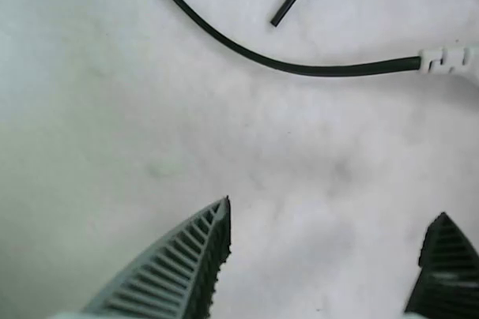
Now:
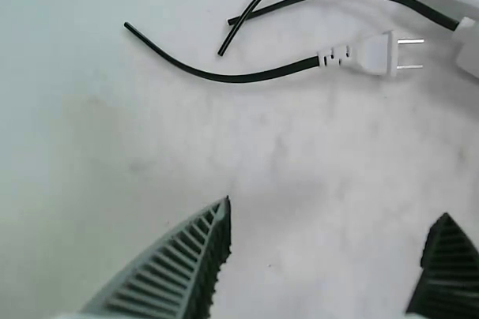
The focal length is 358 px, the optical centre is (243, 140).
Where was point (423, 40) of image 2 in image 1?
out of view
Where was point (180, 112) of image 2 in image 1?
[212, 103]
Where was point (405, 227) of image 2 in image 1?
hidden
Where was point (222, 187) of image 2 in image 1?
[262, 211]
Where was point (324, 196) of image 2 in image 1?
[389, 236]
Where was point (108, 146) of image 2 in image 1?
[114, 138]
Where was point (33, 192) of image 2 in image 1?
[17, 186]
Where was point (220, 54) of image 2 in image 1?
[273, 23]
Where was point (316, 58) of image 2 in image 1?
[418, 59]
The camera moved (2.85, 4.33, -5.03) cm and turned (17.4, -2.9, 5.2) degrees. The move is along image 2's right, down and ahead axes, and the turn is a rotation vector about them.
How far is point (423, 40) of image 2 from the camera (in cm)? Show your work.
Match in image 1: out of view, so can't triangulate
Depth ≈ 17.8 cm
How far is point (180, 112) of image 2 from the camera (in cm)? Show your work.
Match in image 1: (212, 103)
Lens distortion: small
With the camera's turn undone = (212, 103) rotated by (-17.4, 2.9, -5.2) degrees = (232, 215)
Parallax in y = 215 - 112 = 103 px
Pixels from centre = 215 - 140 = 75 px
Depth = (focal length * move down - pixels from centre * move ahead) / parallax = (358 * 4.33 - 75 * (-5.03)) / 103 = (1550.14 - (-377.25)) / 103 = 1927.39 / 103 = 18.7 cm
